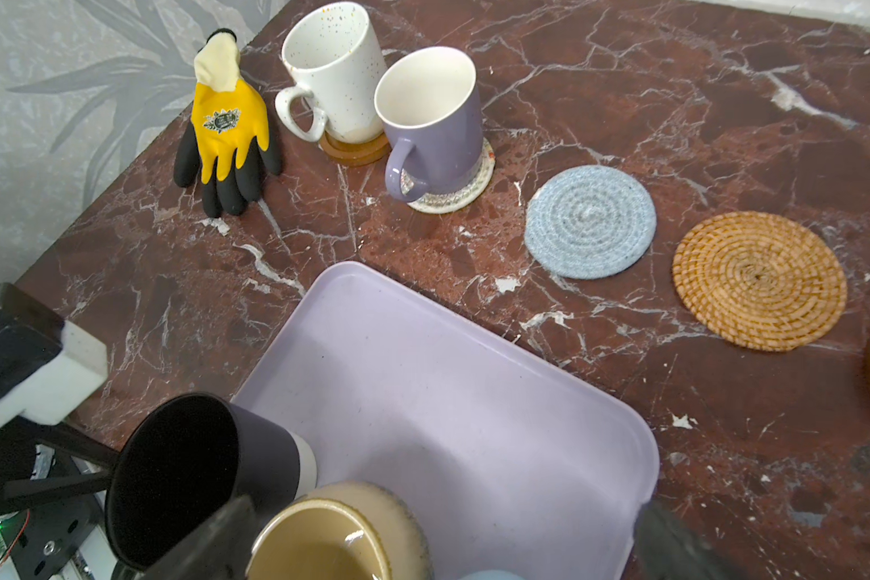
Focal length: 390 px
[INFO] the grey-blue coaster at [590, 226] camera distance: 32.9 cm.
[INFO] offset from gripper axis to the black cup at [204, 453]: Left by 16.2 cm / down by 12.6 cm.
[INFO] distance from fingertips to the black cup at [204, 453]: 24.7 cm.
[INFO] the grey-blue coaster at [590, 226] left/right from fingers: Right by 13.5 cm.
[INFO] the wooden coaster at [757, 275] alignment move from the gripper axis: Right by 23.9 cm / down by 2.6 cm.
